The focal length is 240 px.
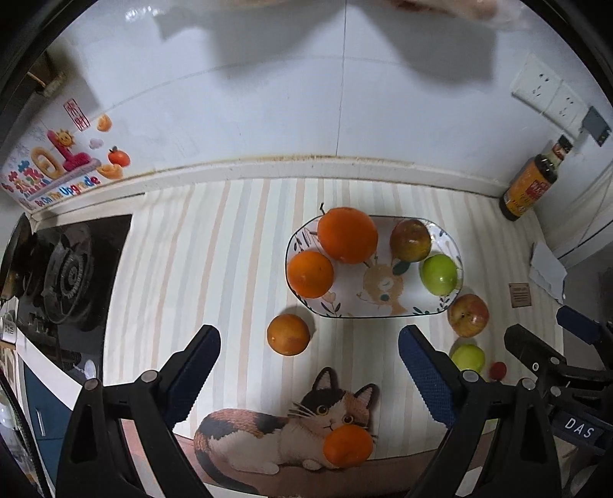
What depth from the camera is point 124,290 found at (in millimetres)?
341

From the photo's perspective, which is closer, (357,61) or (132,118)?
(357,61)

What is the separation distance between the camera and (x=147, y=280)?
348 millimetres

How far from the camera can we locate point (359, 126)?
1.021 feet

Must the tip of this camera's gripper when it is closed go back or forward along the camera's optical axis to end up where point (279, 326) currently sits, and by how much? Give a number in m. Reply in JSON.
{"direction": "forward", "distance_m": 0.142}

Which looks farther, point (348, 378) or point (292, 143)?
point (292, 143)

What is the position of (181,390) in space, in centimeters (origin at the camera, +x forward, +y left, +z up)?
(6.7, 4.6, -4.8)

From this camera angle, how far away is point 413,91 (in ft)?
0.775

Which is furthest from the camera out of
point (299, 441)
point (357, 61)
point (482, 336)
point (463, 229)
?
point (463, 229)

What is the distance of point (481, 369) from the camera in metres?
0.240

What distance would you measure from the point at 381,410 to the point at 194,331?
0.973ft

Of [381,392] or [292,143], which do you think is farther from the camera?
[292,143]

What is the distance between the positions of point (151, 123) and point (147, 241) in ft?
0.726

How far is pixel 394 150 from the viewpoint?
352 mm

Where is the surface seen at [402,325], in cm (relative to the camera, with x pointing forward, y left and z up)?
(31.2, -13.6, -9.5)

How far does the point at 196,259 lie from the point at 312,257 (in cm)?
20.3

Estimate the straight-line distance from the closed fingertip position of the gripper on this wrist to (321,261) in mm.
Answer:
166

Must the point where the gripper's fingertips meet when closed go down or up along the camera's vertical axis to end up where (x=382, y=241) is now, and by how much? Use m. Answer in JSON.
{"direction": "up", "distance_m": 0.064}

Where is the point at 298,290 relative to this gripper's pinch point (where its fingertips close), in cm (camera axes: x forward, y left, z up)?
(15.9, 1.1, -0.2)

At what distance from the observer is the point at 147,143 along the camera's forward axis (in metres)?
0.318

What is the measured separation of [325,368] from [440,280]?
19.6cm

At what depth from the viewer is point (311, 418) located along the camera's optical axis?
26.7cm

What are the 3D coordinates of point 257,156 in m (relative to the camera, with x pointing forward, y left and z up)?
(0.381, 0.089, 0.182)

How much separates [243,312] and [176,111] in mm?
331

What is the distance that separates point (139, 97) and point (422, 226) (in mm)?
471

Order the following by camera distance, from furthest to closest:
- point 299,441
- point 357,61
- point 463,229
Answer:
point 463,229, point 299,441, point 357,61

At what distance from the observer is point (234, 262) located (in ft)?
1.171
